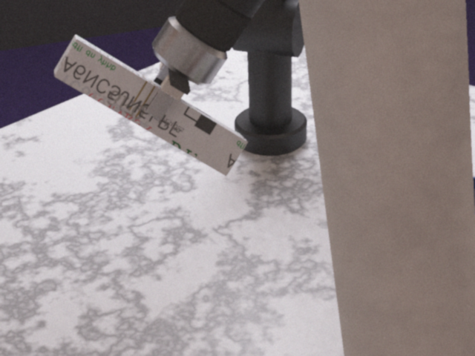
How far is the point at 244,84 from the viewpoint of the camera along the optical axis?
1.43 metres

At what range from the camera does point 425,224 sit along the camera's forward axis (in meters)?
0.35

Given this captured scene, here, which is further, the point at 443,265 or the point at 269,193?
the point at 269,193

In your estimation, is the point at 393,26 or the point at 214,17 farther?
the point at 214,17

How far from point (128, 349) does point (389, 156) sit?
23.85 inches

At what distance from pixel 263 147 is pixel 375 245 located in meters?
0.85

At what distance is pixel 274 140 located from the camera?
3.951 feet

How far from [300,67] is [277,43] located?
35.5 cm

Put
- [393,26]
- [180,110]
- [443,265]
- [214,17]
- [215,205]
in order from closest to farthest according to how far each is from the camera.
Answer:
[393,26]
[443,265]
[214,17]
[180,110]
[215,205]

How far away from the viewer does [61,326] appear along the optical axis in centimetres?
92.0

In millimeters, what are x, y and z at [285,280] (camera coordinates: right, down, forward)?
(56, 121, 975)

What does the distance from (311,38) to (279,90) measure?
852 mm

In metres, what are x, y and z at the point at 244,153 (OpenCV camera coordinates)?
(0.011, -0.037, 1.232)

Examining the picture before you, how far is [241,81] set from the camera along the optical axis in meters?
1.45

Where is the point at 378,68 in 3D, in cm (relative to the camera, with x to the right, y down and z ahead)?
(5.5, -4.3, 32.5)

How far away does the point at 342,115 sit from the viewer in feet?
1.12

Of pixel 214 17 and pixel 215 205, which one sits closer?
pixel 214 17

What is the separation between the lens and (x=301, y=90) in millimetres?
1404

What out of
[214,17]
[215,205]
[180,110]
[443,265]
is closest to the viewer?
[443,265]

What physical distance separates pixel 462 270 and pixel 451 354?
43mm

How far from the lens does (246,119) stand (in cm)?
124.7

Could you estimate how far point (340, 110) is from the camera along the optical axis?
1.122 feet

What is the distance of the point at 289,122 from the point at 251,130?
60mm
